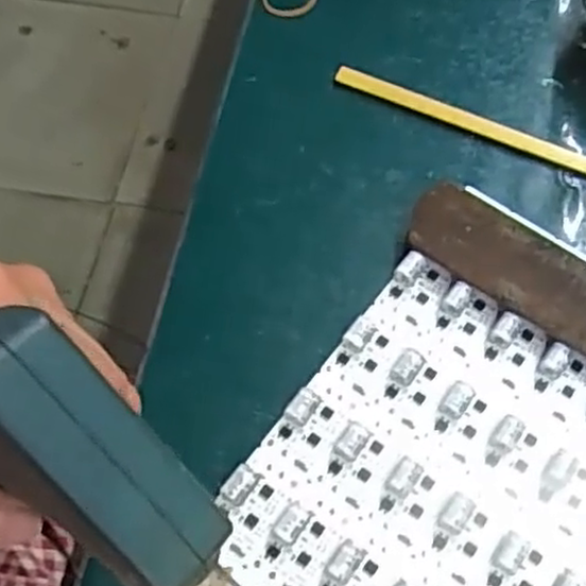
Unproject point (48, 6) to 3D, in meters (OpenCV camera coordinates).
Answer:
(-0.431, -0.517, 1.477)

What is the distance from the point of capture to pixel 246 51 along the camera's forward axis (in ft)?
1.387

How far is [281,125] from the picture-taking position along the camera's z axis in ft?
1.309

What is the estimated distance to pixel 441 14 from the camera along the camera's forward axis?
41.6cm

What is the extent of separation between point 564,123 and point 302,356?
0.603 ft

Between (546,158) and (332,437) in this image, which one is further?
(546,158)

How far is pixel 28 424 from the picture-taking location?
189 millimetres

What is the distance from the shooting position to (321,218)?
36.7cm

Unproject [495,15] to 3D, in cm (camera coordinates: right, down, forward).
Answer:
(11.3, -15.4, 41.2)

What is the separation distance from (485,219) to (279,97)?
0.139 meters

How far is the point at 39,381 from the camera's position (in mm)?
191

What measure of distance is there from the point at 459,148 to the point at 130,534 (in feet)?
0.836

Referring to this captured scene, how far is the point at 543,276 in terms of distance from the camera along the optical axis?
316 millimetres

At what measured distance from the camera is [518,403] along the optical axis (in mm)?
315

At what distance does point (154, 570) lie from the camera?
19.6cm

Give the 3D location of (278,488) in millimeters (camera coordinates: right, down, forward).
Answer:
(-4, 79, 306)

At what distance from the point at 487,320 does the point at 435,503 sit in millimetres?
87

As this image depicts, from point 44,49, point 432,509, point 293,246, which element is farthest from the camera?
point 44,49

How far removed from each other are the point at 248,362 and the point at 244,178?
0.101 meters

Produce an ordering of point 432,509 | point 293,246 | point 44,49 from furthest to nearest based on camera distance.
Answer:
point 44,49 → point 293,246 → point 432,509

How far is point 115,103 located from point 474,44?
112.2 centimetres

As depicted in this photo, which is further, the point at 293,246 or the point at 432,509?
the point at 293,246

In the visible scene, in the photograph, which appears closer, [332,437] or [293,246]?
[332,437]
